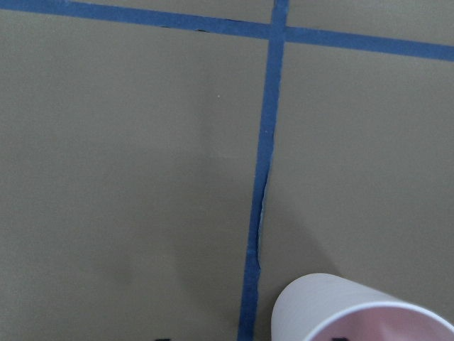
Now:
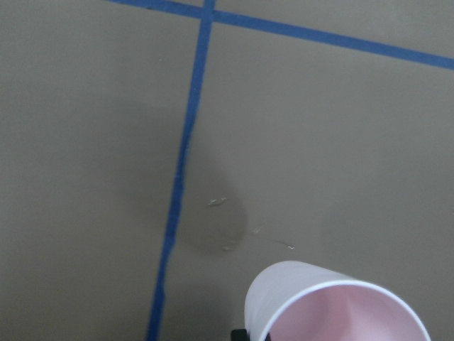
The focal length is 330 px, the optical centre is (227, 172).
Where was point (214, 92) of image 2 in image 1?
[293, 134]
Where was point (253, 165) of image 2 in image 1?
[353, 231]
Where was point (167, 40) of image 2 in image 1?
[226, 71]
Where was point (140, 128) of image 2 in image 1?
[197, 188]
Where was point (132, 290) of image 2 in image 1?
out of view
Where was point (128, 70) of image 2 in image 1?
[178, 113]
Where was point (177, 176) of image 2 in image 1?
[250, 252]
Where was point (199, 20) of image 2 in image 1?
[267, 41]
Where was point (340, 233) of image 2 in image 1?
out of view
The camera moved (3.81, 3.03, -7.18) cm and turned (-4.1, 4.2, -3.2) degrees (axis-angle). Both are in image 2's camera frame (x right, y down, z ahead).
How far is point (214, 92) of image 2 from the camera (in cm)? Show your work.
Same point in image 1: (293, 134)
Lens distortion: small
Without the rotation = (293, 134) rotated by (4.1, -4.2, 3.2) degrees = (271, 114)
Disparity in x = 271 - 214 = 57 px
Pixels from centre = 271 - 227 = 44 px
Depth = (focal length × move right - pixels from centre × move ahead) / disparity = (330 × 3.81 - 44 × (-7.18)) / 57 = (1257.3 - (-315.92)) / 57 = 1573.22 / 57 = 27.6 cm
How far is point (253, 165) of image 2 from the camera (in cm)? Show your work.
Same point in image 1: (353, 231)
Lens distortion: small
Without the rotation = (353, 231) rotated by (4.1, -4.2, 3.2) degrees = (322, 212)
Disparity in x = 322 - 253 = 69 px
Pixels from centre = 322 - 227 = 95 px
Depth = (focal length × move right - pixels from centre × move ahead) / disparity = (330 × 3.81 - 95 × (-7.18)) / 69 = (1257.3 - (-682.1)) / 69 = 1939.4 / 69 = 28.1 cm
